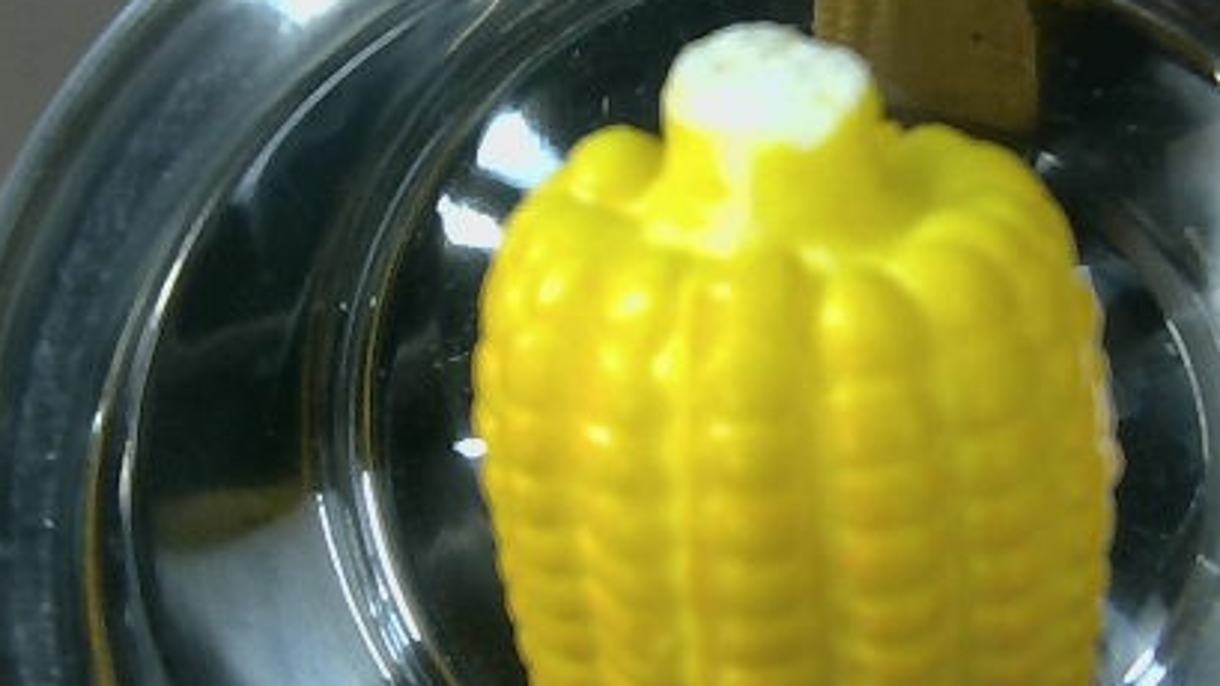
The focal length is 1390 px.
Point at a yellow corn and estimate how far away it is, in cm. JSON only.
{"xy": [791, 377], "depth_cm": 10.0}
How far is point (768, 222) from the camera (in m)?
0.10
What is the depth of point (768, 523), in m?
0.10
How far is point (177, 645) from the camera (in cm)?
20.3
